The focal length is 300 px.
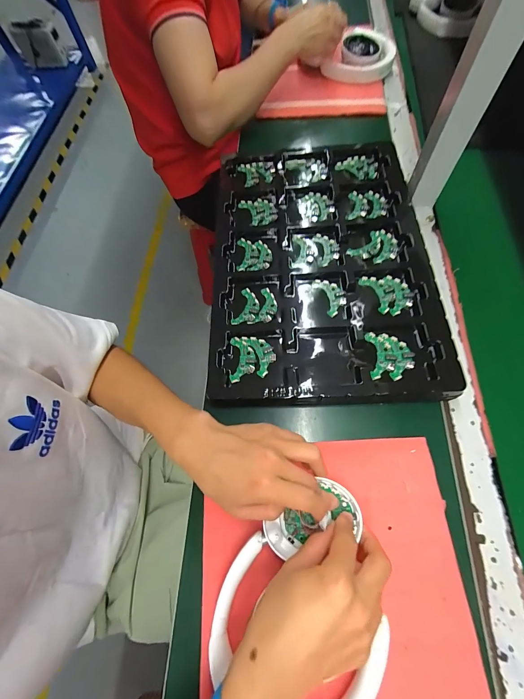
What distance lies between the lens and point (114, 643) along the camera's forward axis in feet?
1.997

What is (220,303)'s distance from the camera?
0.422m

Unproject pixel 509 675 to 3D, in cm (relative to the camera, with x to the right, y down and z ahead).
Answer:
(22.0, 29.0, 26.6)

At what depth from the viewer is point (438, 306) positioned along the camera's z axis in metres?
0.386

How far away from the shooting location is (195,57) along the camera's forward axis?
1.608 ft

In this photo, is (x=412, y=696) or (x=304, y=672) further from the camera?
(x=412, y=696)

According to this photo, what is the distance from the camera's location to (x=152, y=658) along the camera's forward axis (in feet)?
1.956

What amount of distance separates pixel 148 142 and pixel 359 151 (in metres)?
0.534

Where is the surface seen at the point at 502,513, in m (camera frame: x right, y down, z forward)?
(0.255, 0.174, 0.317)

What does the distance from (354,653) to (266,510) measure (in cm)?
11.3

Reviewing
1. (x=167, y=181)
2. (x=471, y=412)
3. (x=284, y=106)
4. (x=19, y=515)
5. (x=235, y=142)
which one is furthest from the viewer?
(x=167, y=181)

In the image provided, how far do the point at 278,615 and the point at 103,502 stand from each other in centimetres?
26.4

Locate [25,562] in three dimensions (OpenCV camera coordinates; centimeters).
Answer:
(-20.9, 18.8, 26.4)

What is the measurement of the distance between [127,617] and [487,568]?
0.437 metres

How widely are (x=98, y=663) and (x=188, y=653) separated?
1.643 ft

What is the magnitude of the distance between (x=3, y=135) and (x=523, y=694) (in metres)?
2.817

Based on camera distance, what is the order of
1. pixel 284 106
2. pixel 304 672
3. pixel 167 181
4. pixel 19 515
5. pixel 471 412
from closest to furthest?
1. pixel 304 672
2. pixel 19 515
3. pixel 471 412
4. pixel 284 106
5. pixel 167 181

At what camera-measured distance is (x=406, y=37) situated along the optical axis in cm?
70.1

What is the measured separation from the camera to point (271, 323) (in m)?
0.404

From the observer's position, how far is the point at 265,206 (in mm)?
493

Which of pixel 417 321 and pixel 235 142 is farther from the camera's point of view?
pixel 235 142

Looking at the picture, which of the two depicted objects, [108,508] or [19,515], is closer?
[19,515]

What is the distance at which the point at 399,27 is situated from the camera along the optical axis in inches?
28.09
